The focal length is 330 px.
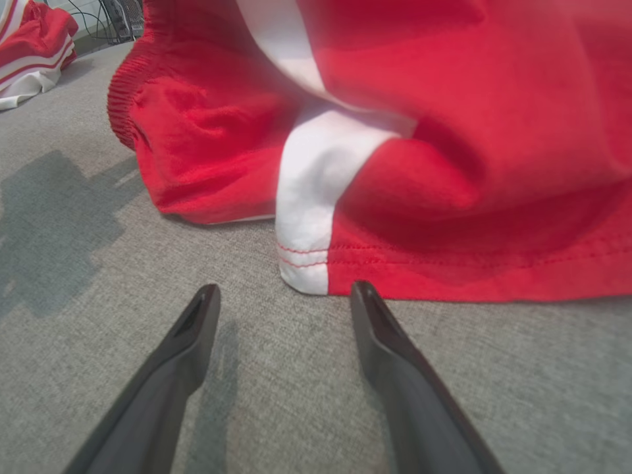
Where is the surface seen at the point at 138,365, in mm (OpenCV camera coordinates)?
(-60, 43, 101)

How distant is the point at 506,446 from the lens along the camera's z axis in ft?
0.254

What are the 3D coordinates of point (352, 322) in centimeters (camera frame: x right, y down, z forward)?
(1.1, 2.6, 9.6)

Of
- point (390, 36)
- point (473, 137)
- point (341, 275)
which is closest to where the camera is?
point (473, 137)

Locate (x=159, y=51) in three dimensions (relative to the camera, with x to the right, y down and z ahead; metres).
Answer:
(-0.071, -0.084, 0.146)

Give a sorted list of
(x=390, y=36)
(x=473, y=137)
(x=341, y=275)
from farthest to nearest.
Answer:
1. (x=390, y=36)
2. (x=341, y=275)
3. (x=473, y=137)

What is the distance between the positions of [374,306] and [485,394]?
36mm

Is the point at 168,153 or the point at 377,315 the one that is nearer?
the point at 377,315

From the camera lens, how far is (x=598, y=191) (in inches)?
3.73

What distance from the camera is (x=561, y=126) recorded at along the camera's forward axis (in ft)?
0.273

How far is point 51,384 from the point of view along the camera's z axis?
0.333ft

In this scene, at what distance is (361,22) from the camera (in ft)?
0.420

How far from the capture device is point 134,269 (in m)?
0.128

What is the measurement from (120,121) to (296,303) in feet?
0.375

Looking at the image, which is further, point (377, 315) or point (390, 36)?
point (390, 36)

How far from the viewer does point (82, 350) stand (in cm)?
10.8

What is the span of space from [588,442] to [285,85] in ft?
0.489

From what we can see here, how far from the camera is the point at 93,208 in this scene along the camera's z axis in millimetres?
159

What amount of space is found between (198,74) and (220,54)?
0.014m

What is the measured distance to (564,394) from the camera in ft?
0.274

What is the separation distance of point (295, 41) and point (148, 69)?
0.068m

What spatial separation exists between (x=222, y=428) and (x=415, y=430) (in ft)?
0.181

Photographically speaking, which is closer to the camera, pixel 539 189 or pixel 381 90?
pixel 539 189
